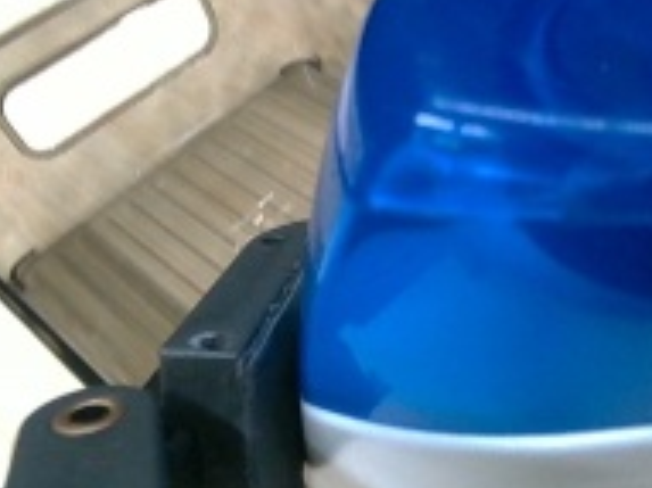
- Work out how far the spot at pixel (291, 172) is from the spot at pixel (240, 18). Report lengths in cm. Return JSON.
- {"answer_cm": 6.9}
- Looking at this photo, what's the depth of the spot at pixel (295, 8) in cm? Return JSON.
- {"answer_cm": 31.9}
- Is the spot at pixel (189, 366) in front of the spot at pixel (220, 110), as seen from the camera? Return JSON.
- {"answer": true}
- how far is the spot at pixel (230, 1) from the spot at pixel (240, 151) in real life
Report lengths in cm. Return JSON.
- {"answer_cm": 5.9}
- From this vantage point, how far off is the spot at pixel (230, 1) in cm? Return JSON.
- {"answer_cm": 30.1}
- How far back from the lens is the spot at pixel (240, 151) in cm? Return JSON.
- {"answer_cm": 30.8}
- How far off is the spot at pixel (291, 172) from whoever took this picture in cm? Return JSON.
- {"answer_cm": 29.4}
